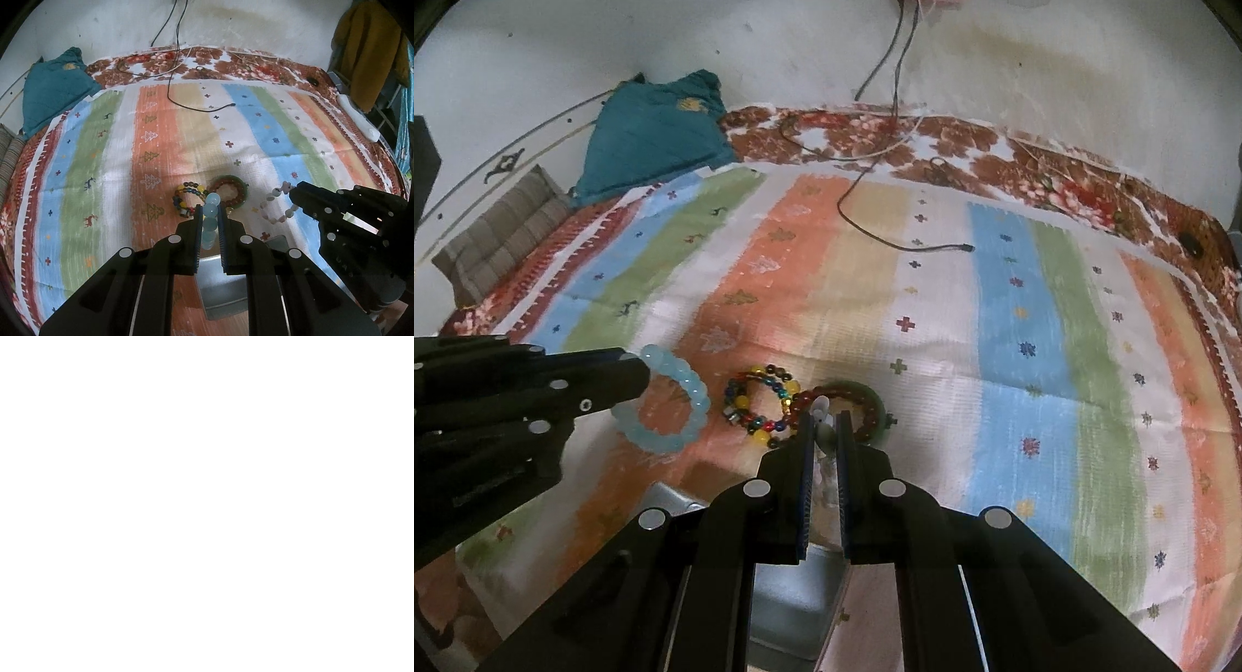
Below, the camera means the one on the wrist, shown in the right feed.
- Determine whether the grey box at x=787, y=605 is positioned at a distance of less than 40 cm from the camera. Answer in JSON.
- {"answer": true}
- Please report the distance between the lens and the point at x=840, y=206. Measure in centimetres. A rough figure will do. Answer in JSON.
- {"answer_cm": 51}
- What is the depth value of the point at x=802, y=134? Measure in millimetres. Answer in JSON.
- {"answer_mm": 721}
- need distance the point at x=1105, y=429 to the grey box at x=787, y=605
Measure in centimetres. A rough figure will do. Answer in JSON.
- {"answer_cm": 34}
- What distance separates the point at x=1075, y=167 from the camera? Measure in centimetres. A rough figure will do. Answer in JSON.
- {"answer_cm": 60}
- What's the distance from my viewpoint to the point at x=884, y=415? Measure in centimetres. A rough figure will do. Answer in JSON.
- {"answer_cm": 29}
